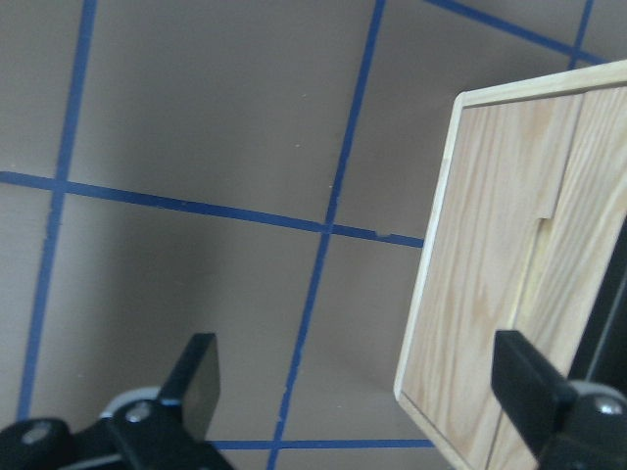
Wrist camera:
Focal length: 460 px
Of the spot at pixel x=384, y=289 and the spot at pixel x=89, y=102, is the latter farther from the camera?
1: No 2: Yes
1
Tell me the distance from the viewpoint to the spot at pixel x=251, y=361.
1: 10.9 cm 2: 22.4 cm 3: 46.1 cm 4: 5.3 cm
3
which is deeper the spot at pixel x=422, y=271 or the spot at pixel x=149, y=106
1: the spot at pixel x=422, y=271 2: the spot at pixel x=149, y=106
1
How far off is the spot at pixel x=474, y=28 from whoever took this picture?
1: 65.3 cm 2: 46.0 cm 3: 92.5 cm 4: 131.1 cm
2
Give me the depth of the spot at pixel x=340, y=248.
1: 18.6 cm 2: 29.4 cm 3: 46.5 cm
3
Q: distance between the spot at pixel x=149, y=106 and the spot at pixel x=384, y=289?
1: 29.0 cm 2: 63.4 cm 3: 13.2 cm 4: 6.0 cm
1
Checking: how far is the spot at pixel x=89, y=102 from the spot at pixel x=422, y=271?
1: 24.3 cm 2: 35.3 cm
2
